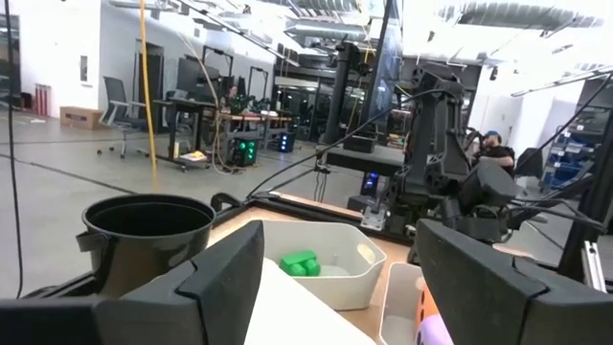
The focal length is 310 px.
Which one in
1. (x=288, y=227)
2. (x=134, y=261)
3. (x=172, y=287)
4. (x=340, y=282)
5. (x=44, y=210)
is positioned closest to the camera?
(x=172, y=287)

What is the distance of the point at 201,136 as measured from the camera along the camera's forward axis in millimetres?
4861

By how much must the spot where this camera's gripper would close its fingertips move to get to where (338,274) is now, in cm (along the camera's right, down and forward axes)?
(4.1, 15.4, 43.1)

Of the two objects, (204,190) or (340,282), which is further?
(204,190)

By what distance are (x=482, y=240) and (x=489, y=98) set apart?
565.7 cm

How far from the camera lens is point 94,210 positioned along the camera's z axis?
371 mm

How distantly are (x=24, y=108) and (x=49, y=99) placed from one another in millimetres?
532

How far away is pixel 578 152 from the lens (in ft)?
14.28

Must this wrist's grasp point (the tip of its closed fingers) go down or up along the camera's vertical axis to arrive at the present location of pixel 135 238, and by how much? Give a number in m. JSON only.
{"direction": "down", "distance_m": 0.045}

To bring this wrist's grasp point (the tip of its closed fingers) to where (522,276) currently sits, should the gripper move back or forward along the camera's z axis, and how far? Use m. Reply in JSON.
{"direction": "back", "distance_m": 0.045}

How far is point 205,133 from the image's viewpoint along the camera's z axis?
486.2 cm

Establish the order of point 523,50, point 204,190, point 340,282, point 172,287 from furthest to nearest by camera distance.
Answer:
point 523,50 > point 204,190 > point 340,282 > point 172,287

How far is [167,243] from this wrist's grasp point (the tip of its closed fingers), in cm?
28.1

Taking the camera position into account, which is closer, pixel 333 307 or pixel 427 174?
pixel 333 307

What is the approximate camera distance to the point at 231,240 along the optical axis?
0.09 meters

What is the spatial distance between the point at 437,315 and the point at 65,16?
22.526ft

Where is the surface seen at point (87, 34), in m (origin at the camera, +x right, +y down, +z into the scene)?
(-3.686, -2.334, 5.102)

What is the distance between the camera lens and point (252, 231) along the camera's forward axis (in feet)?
0.31

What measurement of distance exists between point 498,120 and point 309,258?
573.5 centimetres

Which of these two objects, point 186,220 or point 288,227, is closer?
point 186,220

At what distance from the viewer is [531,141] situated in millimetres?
5048

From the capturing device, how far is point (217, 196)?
0.76 m

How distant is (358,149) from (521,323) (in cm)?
121.4

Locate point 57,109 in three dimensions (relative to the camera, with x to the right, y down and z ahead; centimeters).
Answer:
(-441.4, -115.2, 538.7)

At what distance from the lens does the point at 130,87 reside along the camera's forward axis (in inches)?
216.09

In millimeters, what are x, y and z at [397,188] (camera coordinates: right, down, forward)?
(200, 29, 708)

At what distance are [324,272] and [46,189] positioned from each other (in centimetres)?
350.0
